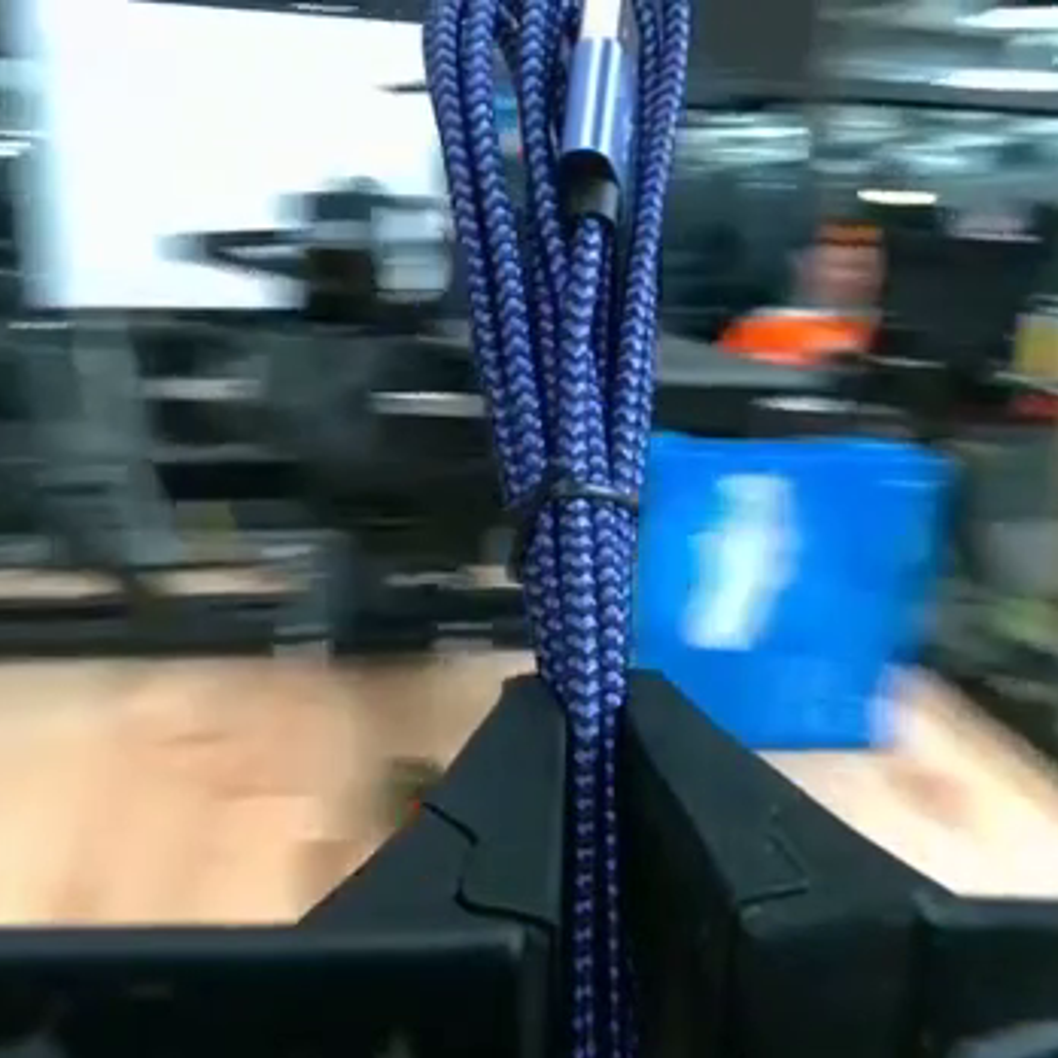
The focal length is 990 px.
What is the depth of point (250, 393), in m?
0.494
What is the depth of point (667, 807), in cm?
7.5
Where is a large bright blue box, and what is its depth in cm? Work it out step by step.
Position in the image: (788, 542)
Opposite edges: (778, 745), (799, 441)
Size in pixels = sqrt((799 - 778)^2 + (745 - 441)^2) = 305 px
Physical size ≈ 17.1 cm
Distance = focal length * physical size / size in pixels = 990 * 17.1 / 305 = 55.5 cm
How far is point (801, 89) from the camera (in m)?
3.414
